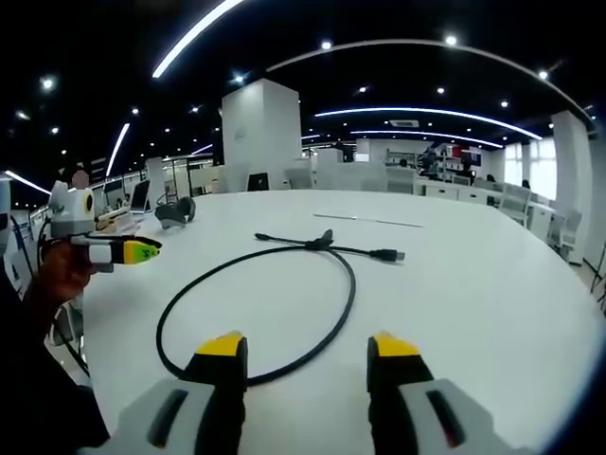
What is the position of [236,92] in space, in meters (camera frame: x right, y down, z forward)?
(-1.166, -2.542, 2.548)

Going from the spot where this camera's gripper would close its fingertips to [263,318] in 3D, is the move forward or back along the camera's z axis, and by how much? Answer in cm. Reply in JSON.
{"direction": "forward", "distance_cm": 5.2}

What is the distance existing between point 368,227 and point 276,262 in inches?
9.20

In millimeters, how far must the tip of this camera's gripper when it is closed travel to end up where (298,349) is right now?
37

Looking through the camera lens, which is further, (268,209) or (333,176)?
(333,176)

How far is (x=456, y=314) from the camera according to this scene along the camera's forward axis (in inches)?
5.81

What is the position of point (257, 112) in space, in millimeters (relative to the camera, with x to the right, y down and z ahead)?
(-734, -1991, 2543)

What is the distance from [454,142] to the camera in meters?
4.518

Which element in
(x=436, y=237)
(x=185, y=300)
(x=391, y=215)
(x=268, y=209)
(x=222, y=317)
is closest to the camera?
(x=222, y=317)

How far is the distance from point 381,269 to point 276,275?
139 millimetres

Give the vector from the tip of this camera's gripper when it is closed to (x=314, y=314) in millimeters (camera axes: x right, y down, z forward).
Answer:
(-2, 14, 55)

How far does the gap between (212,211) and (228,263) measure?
0.588m

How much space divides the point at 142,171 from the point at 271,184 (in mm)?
5021

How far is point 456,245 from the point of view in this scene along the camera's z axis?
11.74 inches

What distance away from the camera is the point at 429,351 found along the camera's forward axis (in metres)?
0.119

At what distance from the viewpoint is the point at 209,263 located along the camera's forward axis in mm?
303

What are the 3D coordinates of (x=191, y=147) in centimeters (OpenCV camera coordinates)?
(-362.6, -302.4, 513.8)

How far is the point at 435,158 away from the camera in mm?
4604

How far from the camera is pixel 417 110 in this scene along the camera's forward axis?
3.544 meters

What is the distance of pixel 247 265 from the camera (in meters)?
0.289

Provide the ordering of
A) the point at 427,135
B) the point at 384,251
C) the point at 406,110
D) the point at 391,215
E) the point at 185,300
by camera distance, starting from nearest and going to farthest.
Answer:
the point at 185,300
the point at 384,251
the point at 391,215
the point at 406,110
the point at 427,135

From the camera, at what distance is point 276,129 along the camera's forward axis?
2818mm

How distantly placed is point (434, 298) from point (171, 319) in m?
0.287

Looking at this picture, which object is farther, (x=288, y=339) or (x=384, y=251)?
(x=384, y=251)

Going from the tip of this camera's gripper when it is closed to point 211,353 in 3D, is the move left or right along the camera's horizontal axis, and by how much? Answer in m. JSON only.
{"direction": "left", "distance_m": 0.056}

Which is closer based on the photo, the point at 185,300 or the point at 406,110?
the point at 185,300

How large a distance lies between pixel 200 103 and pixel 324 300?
453.5 cm
